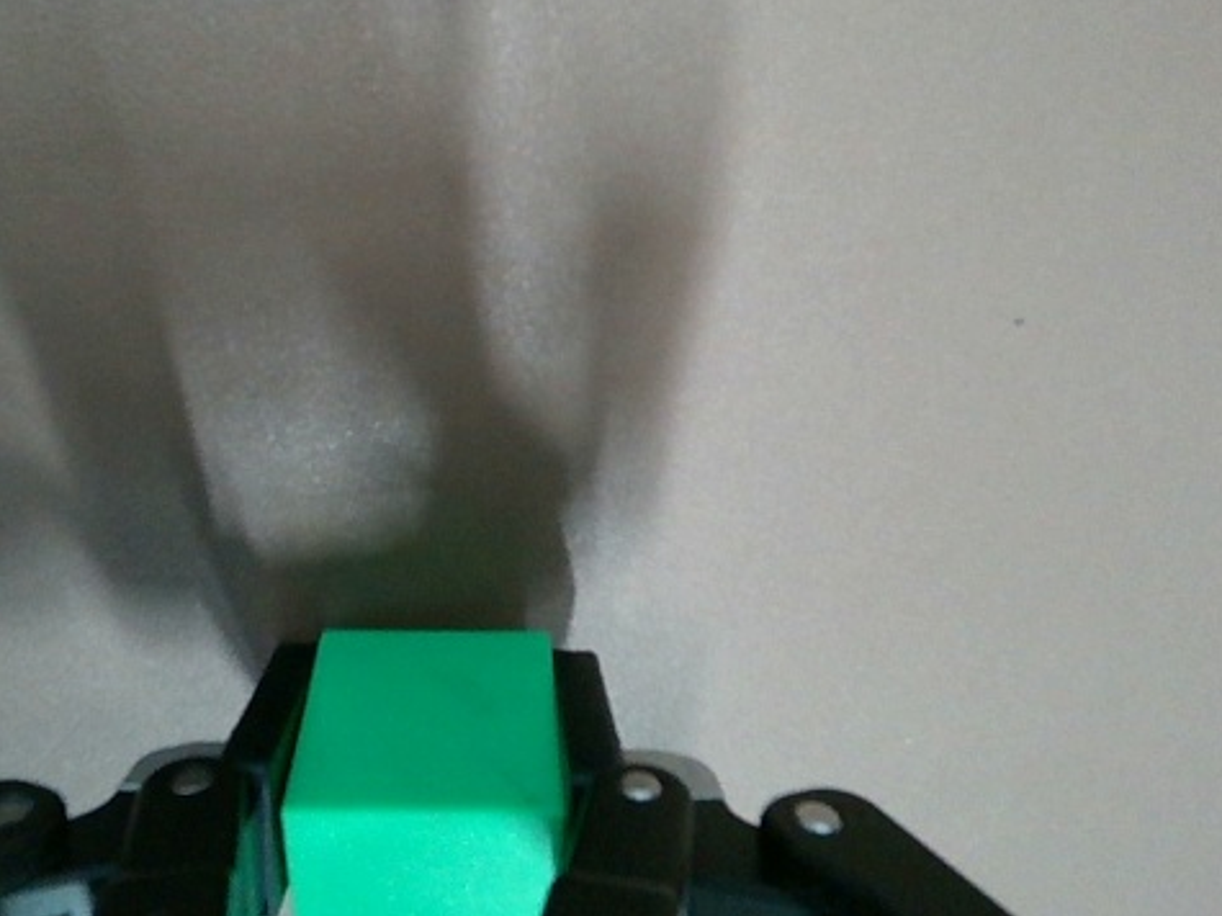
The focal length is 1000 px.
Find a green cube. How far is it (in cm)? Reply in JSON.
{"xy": [425, 796], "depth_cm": 11.7}
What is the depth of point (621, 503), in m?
0.151
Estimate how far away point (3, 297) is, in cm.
12.5
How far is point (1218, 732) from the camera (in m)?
0.197
